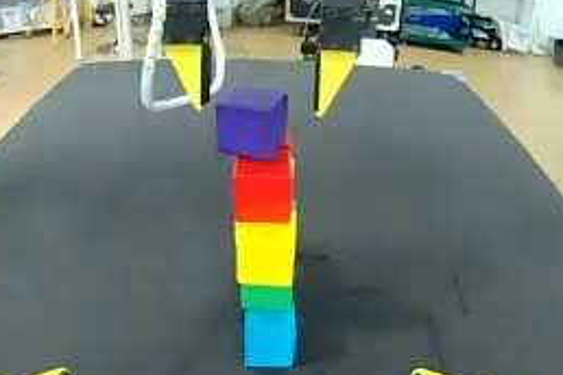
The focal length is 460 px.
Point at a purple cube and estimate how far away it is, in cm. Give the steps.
Pixel: (252, 116)
Edge pixels: (252, 88), (252, 158)
Span in pixels = 158 - 88 = 70 px
Real span ≈ 3.7 cm
Depth = focal length × real span / span in pixels = 460 × 3.7 / 70 = 24.3 cm
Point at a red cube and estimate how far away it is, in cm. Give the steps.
Pixel: (260, 182)
Edge pixels: (234, 179), (293, 179)
Span in pixels = 293 - 234 = 59 px
Real span ≈ 3.0 cm
Depth = focal length × real span / span in pixels = 460 × 3.0 / 59 = 23.4 cm
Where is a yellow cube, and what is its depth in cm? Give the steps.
Pixel: (267, 247)
Edge pixels: (265, 223), (265, 284)
Span in pixels = 284 - 223 = 61 px
Real span ≈ 3.4 cm
Depth = focal length × real span / span in pixels = 460 × 3.4 / 61 = 25.6 cm
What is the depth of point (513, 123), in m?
2.49
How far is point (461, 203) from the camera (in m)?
0.42
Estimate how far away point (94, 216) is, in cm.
39.6
